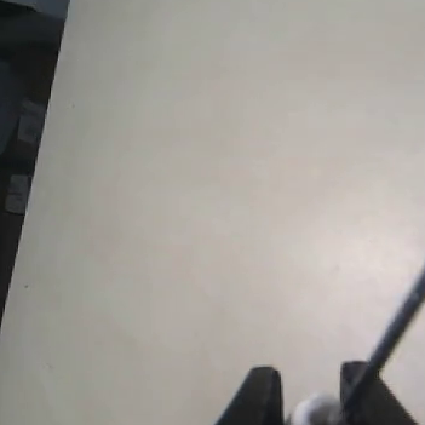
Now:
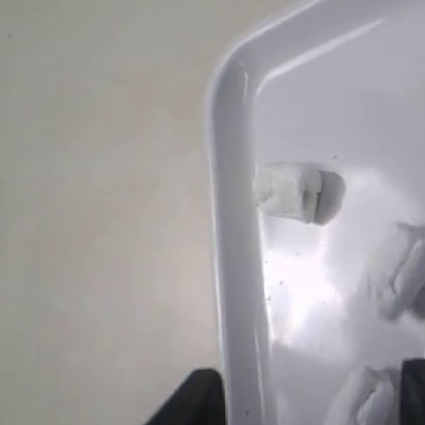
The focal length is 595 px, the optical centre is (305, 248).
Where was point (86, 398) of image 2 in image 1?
[309, 350]
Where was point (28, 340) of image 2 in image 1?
[248, 281]
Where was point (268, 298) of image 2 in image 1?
out of view
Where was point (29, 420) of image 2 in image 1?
[241, 359]
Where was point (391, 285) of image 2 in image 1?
out of view
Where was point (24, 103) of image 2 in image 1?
[270, 45]
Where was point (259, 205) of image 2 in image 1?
out of view
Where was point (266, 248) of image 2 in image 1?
out of view
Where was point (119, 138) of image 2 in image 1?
[381, 87]
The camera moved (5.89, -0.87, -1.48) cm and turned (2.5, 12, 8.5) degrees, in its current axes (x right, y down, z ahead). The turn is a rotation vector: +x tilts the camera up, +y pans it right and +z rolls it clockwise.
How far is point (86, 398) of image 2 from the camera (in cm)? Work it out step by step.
In image 1: (309, 350)
Lens distortion: small
With the camera's turn undone = (309, 350) rotated by (-2.5, -12, -8.5) degrees = (200, 387)
Disparity in x = 200 − 86 = 114 px
Pixels from centre = 200 − 305 = -105 px
Depth = (focal length × move right − pixels from centre × move ahead) ÷ disparity = (595 × 5.89 − (-105) × (-1.48)) ÷ 114 = (3504.55 − 155.4) ÷ 114 = 3349.15 ÷ 114 = 29.4 cm
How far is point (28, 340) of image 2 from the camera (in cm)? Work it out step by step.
In image 1: (248, 281)
Lens distortion: small
With the camera's turn undone = (248, 281) rotated by (-2.5, -12, -8.5) degrees = (126, 327)
Disparity in x = 126 − 28 = 98 px
Pixels from centre = 126 − 305 = -179 px
Depth = (focal length × move right − pixels from centre × move ahead) ÷ disparity = (595 × 5.89 − (-179) × (-1.48)) ÷ 98 = (3504.55 − 264.92) ÷ 98 = 3239.63 ÷ 98 = 33.1 cm
